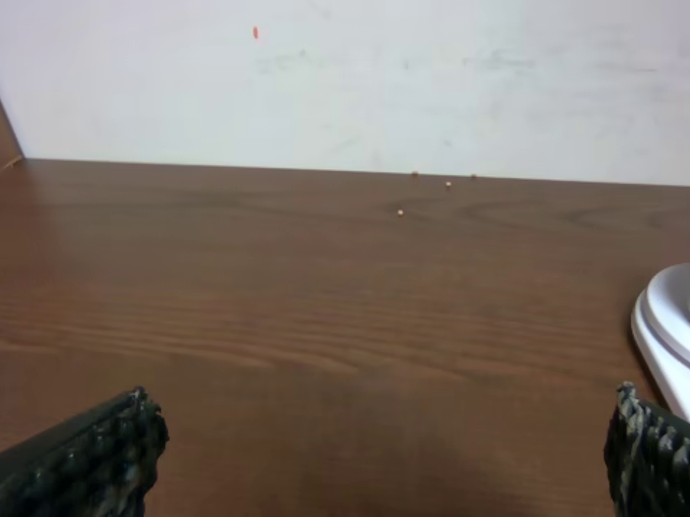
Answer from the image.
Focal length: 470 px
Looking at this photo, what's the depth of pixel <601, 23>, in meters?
Looks like 0.483m.
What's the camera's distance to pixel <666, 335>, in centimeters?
The depth is 28.6cm.
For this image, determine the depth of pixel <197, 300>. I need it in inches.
15.6in, roughly.
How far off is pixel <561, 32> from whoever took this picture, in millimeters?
It's about 493mm away.
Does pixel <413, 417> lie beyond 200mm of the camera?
Yep
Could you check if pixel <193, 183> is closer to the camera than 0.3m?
Nope
